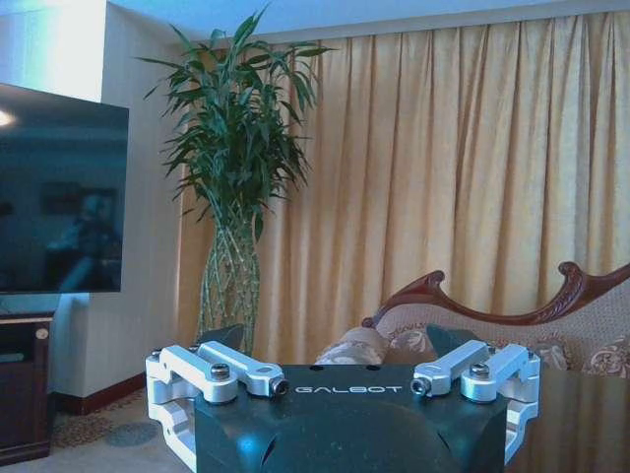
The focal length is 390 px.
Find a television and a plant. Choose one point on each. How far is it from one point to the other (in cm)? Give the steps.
Television: pixel (60, 187), depth: about 183.2 cm
Plant: pixel (236, 198), depth: about 195.8 cm
Offset in the image plane: about 81.8 cm
Depth offset = 195.8 - 183.2 = 12.6 cm
Straight-line distance = sqrt(offset in the image plane^2 + depth offset^2) = sqrt(81.8^2 + 12.6^2) = 82.8 cm
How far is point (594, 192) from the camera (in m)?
2.152
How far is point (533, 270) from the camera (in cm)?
219.1
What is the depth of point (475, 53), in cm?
232.1
